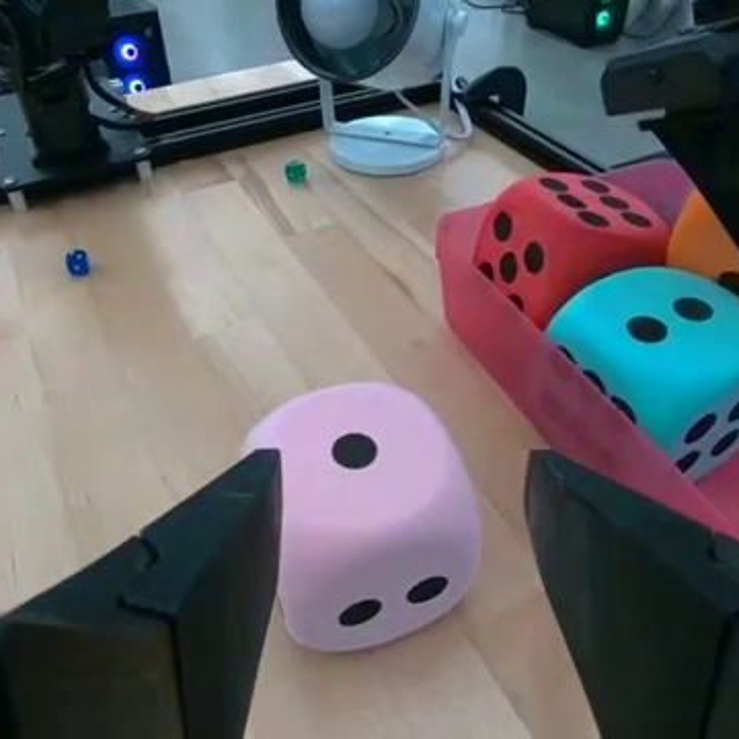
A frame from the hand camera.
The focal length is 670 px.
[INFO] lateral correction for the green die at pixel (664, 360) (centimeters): 10.9 right
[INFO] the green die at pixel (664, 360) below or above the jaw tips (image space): above
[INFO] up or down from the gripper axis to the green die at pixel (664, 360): down
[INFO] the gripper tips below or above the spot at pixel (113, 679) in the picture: above
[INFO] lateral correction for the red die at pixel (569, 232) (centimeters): 8.8 right
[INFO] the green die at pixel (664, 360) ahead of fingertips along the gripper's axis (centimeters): 14.3
